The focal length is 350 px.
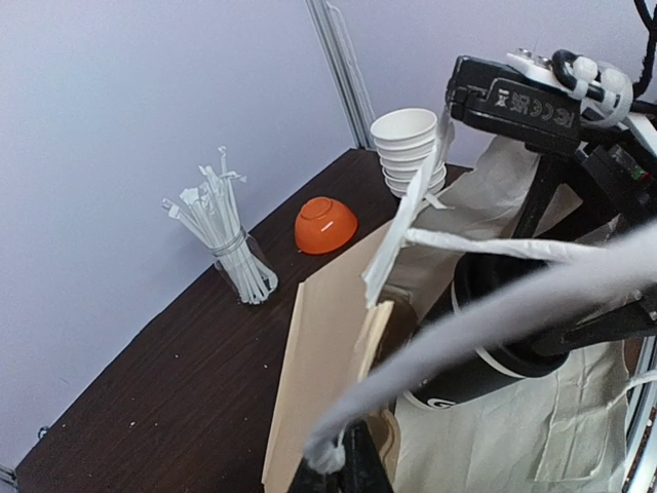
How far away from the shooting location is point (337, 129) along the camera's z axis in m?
0.803

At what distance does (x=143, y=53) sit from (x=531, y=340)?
0.657 m

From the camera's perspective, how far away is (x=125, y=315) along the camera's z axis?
0.572 metres

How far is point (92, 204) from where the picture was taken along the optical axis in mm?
481

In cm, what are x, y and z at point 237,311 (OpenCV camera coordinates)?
(-16.6, 9.0, 54.8)

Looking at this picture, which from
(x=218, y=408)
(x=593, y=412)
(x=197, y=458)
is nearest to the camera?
(x=593, y=412)

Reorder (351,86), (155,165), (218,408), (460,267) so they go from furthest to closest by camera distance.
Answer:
(351,86), (155,165), (218,408), (460,267)

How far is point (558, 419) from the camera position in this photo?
272 mm

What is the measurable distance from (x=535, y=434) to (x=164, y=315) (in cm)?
62.5

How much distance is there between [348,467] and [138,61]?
644 millimetres

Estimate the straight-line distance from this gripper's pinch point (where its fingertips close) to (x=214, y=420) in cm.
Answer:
39.5

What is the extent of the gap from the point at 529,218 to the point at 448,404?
5.50 inches

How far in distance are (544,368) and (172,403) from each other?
0.489 metres

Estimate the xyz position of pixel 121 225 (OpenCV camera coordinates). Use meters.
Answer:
(-0.383, -0.055, 0.528)

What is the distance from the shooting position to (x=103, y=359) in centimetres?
55.3

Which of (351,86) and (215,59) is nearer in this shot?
(215,59)

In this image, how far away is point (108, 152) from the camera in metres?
0.475

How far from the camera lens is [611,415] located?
24.9cm

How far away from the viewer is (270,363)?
17.88 inches

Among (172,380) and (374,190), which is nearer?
(172,380)

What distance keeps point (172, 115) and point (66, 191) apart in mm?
231

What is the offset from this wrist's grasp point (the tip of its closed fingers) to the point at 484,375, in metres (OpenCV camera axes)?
(0.081, 0.014, 0.082)

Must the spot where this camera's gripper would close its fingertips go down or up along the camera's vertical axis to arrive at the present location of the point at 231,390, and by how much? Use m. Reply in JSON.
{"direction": "down", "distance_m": 0.132}

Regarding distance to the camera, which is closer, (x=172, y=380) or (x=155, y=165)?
(x=172, y=380)

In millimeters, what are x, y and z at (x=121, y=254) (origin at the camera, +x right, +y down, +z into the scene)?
(-391, -5, 540)

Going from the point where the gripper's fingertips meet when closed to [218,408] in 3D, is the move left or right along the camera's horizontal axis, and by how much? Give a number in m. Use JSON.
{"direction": "left", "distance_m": 0.165}

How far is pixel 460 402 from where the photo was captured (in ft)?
0.715
